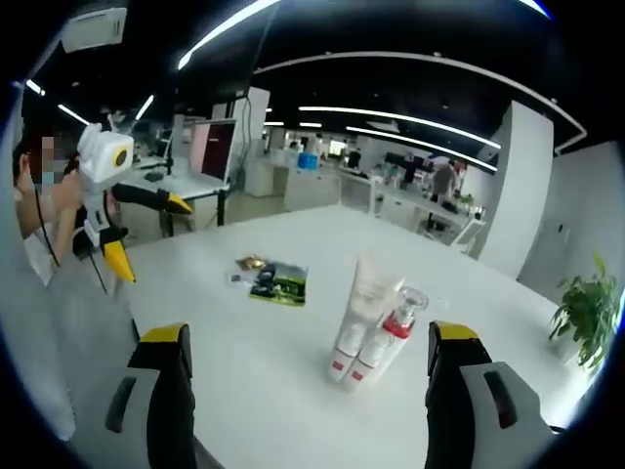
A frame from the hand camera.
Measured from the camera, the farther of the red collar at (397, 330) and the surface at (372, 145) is the surface at (372, 145).
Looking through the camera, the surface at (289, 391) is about 229 millimeters away.
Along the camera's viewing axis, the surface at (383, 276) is 224 millimeters out.
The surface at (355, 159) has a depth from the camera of 4604 millimeters.
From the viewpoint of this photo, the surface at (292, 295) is 432 millimeters away.
